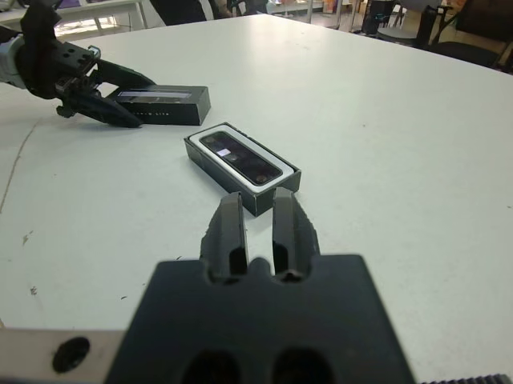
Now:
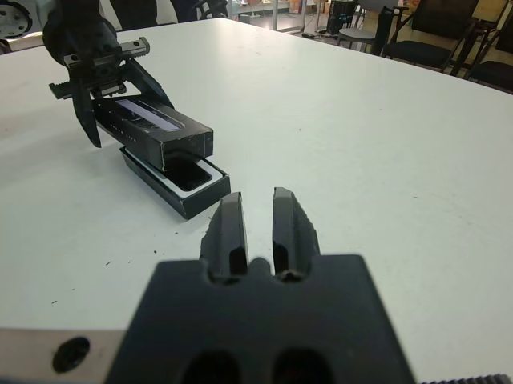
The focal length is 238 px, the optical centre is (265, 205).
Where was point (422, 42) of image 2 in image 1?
[467, 43]
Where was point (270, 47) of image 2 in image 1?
[315, 42]
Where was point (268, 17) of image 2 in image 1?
[302, 16]
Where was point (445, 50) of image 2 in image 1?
[491, 52]
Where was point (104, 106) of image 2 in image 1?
moved
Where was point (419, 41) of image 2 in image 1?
[463, 42]
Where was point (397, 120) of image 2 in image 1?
[469, 121]
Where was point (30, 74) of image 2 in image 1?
hidden
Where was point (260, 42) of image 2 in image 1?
[304, 38]
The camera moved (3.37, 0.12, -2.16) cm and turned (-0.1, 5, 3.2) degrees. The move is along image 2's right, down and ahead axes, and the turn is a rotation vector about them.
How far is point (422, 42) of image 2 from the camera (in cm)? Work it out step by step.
Same point in image 1: (467, 43)
Lens distortion: too large to triangulate
Depth ≈ 196.3 cm
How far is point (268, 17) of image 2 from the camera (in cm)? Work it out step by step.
Same point in image 1: (302, 16)
Lens distortion: small
Without the rotation = (302, 16) rotated by (0.1, -5, -3.2) degrees = (270, 16)
Parallax in x = 270 − 268 = 2 px, too small to triangulate
Depth ≈ 364.4 cm
